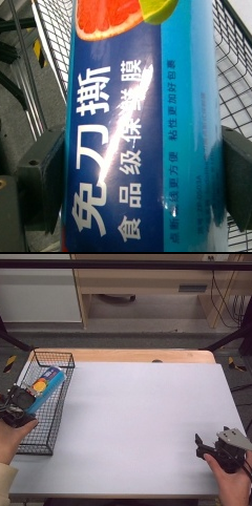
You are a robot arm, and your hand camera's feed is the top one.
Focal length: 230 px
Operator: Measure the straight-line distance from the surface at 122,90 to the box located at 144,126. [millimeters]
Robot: 13 mm
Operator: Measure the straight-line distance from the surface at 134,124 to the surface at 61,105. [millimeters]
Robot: 1306 mm
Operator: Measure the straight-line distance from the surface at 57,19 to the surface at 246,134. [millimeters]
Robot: 253 mm
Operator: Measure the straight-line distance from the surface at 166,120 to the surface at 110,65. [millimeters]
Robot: 25 mm
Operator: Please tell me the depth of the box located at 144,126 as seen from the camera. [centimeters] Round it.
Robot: 7 cm
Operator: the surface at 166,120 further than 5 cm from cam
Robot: Yes
